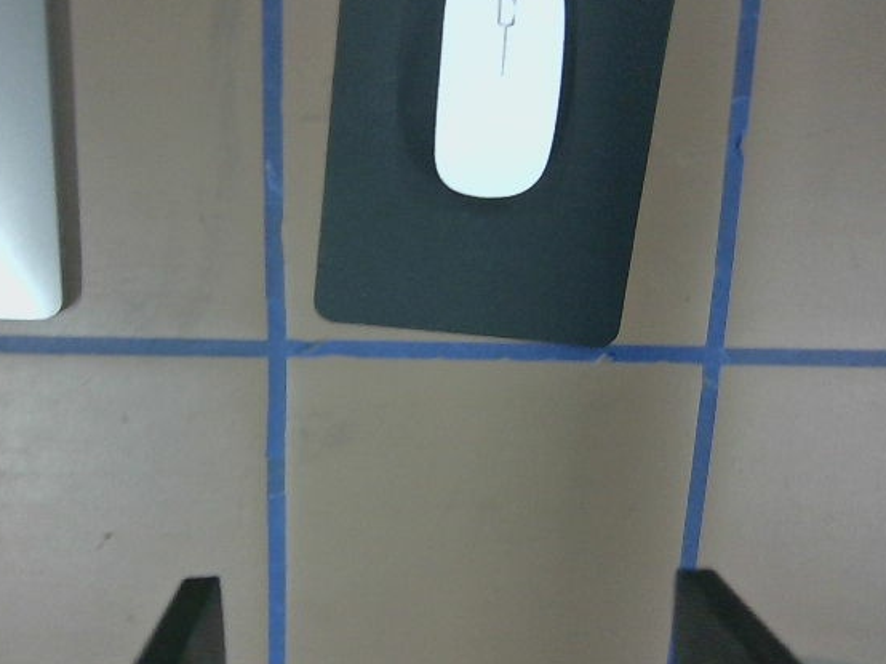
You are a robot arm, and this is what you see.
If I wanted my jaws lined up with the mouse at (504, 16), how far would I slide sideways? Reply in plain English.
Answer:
Measured sideways from the fingers, the position of the mouse at (504, 16) is 4.1 cm right.
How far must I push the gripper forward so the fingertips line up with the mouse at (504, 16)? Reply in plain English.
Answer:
The forward distance from the fingertips along the approach axis to the mouse at (504, 16) is 20.2 cm.
